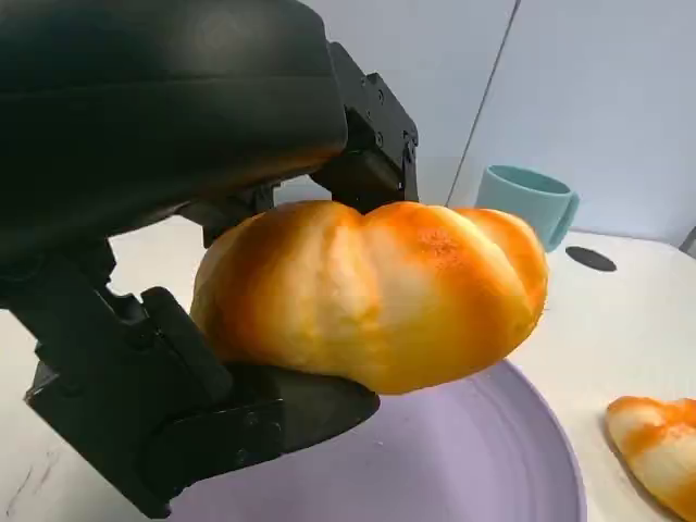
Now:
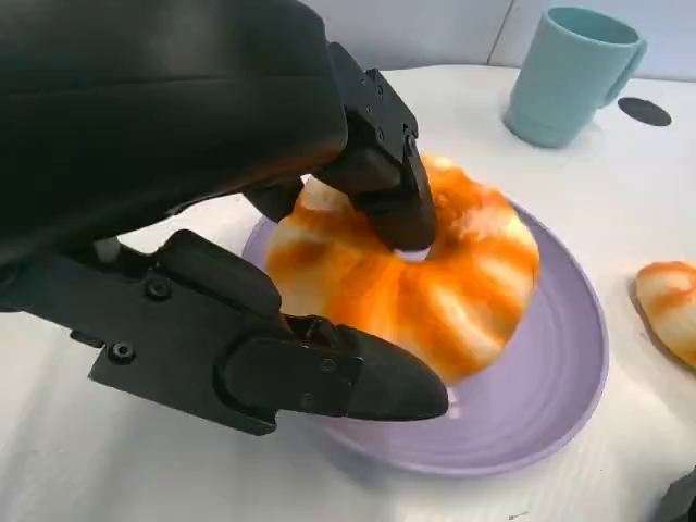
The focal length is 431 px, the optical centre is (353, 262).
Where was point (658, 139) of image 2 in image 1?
[607, 283]
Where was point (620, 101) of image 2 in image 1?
[567, 249]
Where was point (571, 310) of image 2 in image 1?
[537, 445]
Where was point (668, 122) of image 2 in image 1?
[613, 268]
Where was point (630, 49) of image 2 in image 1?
[564, 198]
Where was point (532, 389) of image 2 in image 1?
out of view
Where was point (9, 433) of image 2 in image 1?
out of view
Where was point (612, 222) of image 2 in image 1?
[573, 356]
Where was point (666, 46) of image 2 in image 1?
[598, 205]
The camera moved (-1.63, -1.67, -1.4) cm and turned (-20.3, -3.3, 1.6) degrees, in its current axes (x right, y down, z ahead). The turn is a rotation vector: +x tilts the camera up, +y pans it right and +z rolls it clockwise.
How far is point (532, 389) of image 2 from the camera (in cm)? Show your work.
Match in image 1: out of view, so can't triangulate
Depth ≈ 22.7 cm
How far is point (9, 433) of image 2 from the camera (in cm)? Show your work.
Match in image 1: out of view, so can't triangulate
Depth ≈ 18.6 cm
